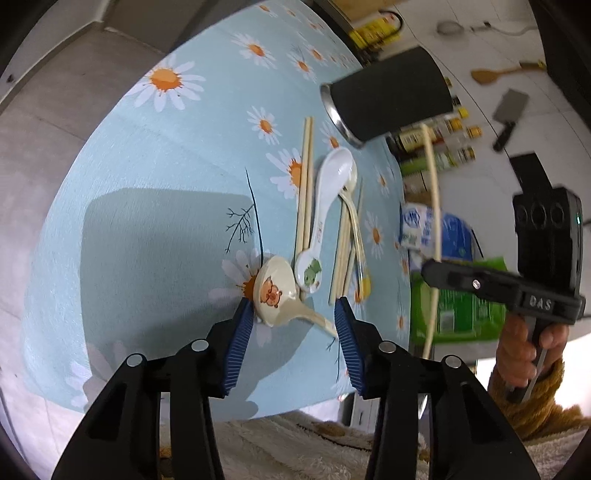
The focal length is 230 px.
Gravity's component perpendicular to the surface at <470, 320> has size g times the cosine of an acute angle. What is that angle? 76 deg
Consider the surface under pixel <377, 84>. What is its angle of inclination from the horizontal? 89 deg
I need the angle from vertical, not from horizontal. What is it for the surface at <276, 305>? 87 deg
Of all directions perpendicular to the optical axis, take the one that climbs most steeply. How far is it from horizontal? 49 deg
